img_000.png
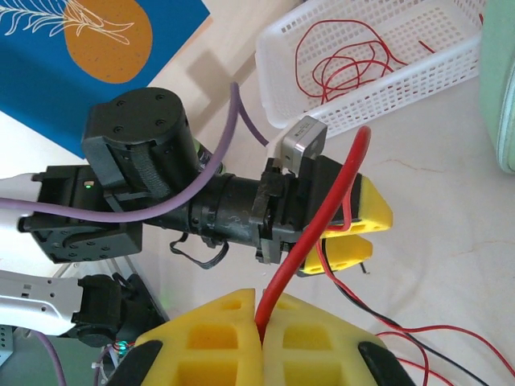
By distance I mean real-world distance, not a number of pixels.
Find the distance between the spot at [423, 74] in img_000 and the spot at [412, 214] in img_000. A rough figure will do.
18 cm.
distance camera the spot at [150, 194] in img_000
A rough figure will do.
23 cm.
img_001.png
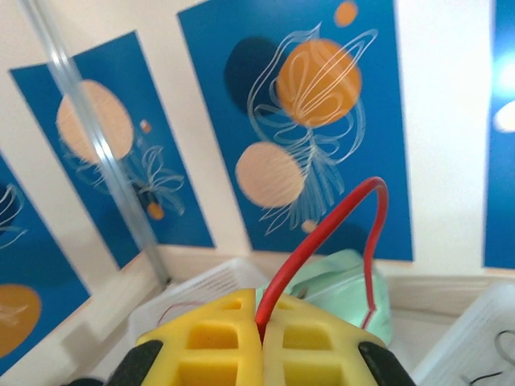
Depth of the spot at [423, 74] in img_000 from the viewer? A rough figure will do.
40 cm.
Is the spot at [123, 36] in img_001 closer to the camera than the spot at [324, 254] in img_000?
No.
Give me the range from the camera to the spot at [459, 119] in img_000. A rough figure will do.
43 cm.
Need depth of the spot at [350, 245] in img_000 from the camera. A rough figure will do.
28 cm.
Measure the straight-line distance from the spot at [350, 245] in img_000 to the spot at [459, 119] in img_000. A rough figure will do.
28 cm.
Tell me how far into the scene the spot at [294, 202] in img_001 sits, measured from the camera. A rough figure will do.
76 cm.
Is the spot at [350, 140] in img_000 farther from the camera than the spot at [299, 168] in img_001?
No.
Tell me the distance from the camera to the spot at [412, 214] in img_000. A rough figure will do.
40 cm.
